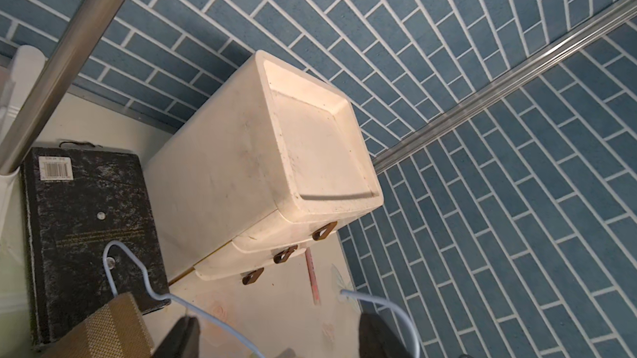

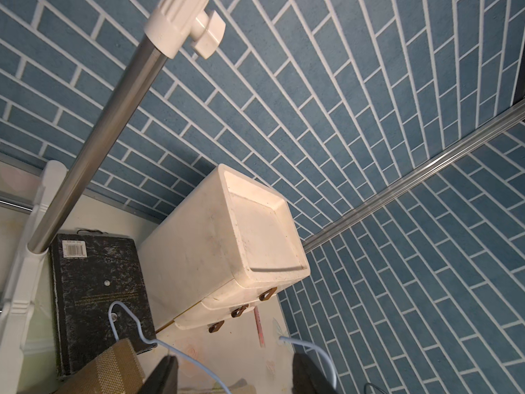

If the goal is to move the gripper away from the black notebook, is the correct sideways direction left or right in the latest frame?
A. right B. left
A
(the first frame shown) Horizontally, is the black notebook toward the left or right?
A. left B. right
A
